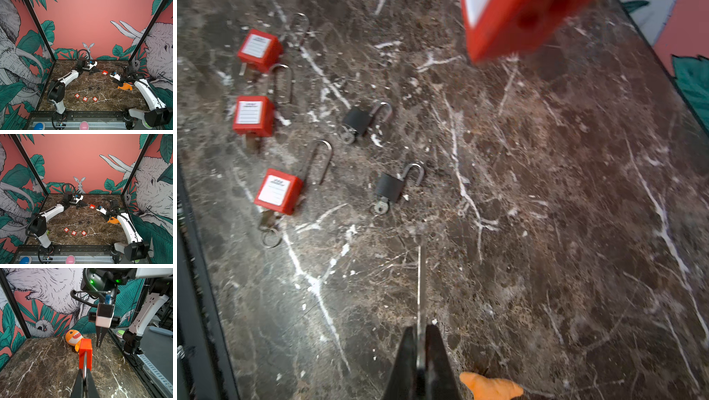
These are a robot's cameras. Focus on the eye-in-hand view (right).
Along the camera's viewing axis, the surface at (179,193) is 10.5 in out.
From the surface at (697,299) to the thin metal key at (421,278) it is 14.3 in.
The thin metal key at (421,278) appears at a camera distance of 10.8 in.
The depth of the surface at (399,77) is 13.6 in.
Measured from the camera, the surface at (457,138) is 13.3 in away.
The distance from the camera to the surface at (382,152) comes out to 12.5 in.
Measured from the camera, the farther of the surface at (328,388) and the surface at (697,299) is the surface at (697,299).
